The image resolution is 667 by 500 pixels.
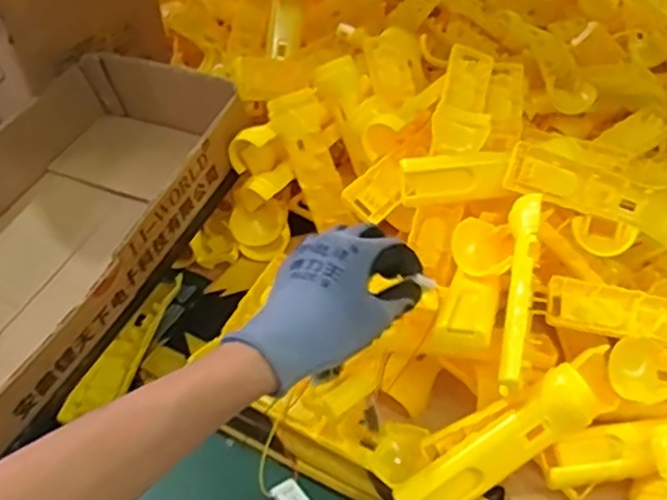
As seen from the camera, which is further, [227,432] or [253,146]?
[253,146]

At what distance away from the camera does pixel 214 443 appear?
56.1cm

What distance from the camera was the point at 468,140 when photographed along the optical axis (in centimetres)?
59.9

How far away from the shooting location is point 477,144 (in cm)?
59.7

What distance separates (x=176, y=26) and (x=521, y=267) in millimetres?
600

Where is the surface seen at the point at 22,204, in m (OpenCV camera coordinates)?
(-0.315, -0.046, 0.725)

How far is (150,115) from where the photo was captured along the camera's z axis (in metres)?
0.766

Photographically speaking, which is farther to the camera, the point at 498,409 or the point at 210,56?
the point at 210,56

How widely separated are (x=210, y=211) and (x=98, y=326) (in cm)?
16.1

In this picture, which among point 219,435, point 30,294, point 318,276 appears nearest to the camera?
point 318,276

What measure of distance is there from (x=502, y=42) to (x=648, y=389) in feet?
1.583

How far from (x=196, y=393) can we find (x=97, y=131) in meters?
0.457

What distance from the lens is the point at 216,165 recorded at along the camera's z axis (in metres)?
0.654

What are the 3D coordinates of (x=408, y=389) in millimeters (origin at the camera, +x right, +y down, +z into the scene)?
(65, 120, 577)

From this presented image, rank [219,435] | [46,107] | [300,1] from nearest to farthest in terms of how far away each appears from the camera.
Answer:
[219,435]
[46,107]
[300,1]

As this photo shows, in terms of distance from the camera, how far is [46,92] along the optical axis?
0.726 metres

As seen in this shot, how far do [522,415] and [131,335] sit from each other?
0.348 metres

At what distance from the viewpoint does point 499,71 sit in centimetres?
66.4

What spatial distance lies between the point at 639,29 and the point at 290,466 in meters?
0.716

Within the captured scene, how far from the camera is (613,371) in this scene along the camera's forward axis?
1.665 ft

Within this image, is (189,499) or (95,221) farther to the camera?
(95,221)

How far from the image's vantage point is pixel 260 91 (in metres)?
0.714

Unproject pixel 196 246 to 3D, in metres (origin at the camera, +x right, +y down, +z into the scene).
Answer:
(-0.136, -0.003, 0.696)
